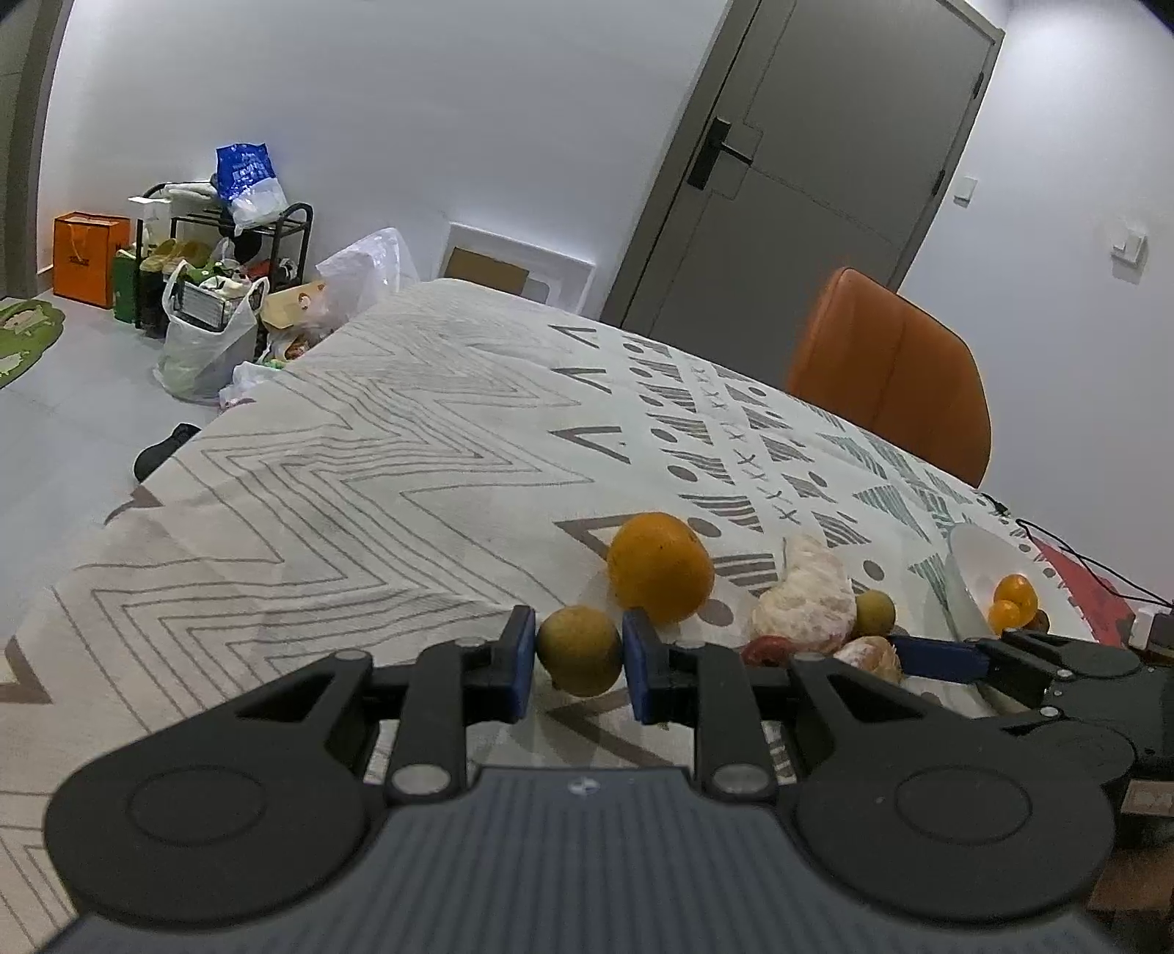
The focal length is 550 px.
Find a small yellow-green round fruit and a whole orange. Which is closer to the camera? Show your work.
Small yellow-green round fruit: pixel (580, 650), depth ~ 13.2 cm
Whole orange: pixel (658, 564), depth ~ 19.1 cm
Depths: 13.2 < 19.1
Closer to the camera: small yellow-green round fruit
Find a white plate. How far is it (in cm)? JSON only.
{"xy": [980, 561], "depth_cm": 32.3}
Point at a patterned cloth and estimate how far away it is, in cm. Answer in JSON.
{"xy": [450, 465], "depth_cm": 23.4}
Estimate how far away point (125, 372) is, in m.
1.238
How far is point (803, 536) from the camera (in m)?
0.276
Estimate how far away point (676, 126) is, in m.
1.314
